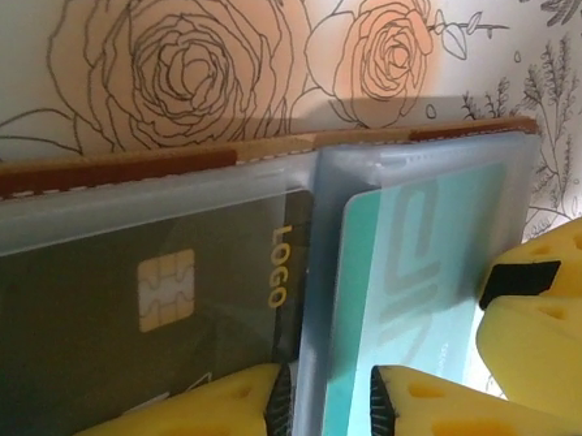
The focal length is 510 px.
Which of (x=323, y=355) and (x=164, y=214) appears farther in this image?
(x=323, y=355)

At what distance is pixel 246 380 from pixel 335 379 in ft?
0.076

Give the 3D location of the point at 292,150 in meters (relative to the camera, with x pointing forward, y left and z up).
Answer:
(0.087, 0.000, 0.012)

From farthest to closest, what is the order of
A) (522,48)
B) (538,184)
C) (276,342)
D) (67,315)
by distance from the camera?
(538,184), (522,48), (276,342), (67,315)

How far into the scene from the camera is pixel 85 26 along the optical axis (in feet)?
0.200

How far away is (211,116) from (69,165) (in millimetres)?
21

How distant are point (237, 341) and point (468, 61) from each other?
3.20 inches

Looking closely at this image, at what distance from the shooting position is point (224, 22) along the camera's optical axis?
0.072m

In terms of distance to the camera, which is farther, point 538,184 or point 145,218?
point 538,184

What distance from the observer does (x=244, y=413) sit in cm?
7.2

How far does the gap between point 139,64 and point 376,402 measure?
0.065m

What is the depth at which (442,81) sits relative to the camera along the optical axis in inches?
4.36

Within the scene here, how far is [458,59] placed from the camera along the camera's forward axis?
11.2cm

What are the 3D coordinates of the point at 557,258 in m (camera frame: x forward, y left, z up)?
(0.121, -0.066, -0.010)

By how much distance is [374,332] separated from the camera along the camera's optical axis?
0.337 feet

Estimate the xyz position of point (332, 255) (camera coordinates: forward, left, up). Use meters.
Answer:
(0.090, -0.008, -0.007)

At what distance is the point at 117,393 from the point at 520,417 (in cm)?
5.6

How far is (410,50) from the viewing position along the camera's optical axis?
0.328 feet

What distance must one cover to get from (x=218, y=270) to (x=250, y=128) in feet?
0.076

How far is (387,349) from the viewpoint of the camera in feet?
0.353

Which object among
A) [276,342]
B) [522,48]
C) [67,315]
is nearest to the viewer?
[67,315]

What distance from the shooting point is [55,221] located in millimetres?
60
